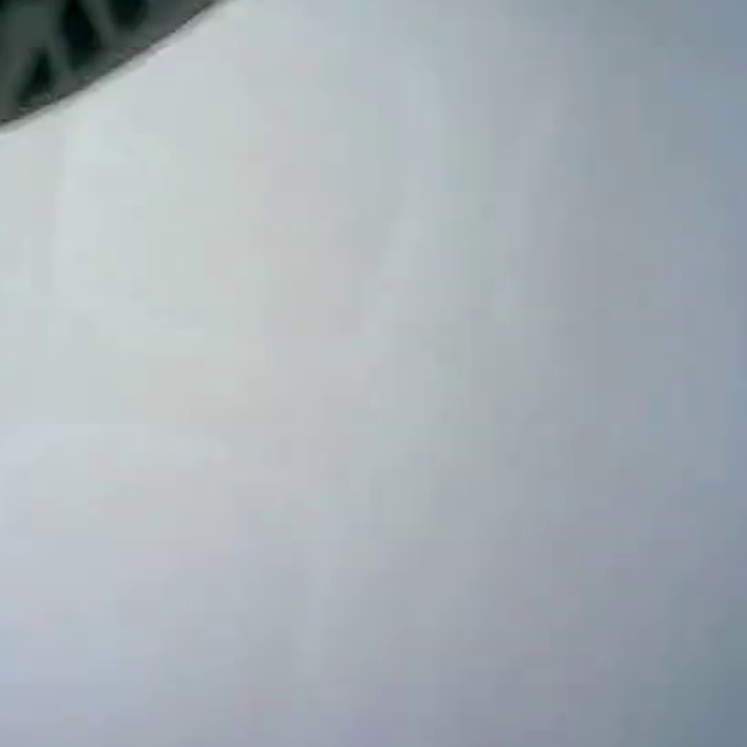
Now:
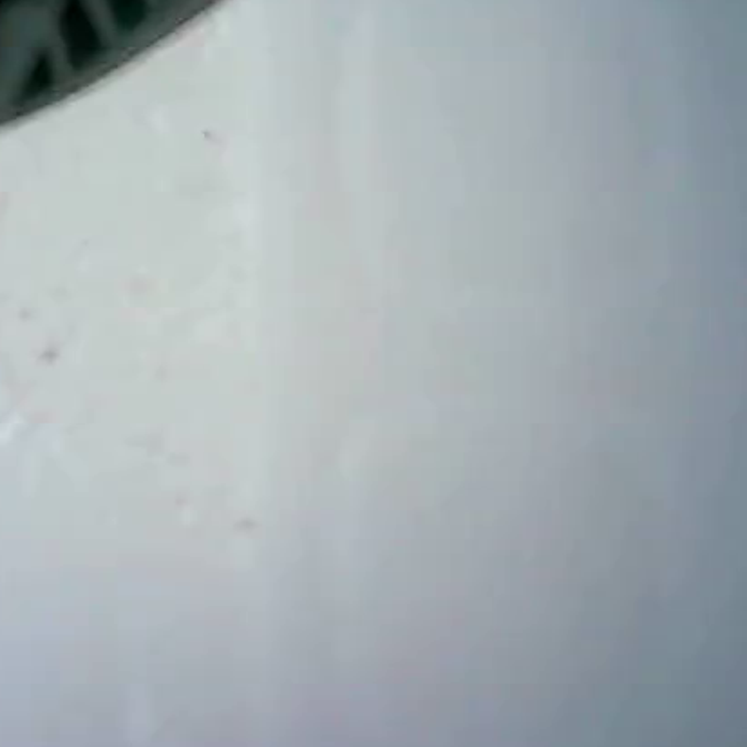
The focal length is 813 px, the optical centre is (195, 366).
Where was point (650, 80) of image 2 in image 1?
out of view
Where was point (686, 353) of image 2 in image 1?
out of view
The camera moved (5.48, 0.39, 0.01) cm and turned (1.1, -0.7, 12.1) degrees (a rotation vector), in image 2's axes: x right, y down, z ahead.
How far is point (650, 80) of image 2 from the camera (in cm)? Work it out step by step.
Same point in image 1: out of view, so can't triangulate
Depth by eye: about 28.0 cm
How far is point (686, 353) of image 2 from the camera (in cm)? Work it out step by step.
Same point in image 1: out of view, so can't triangulate
Depth by eye: about 28.6 cm
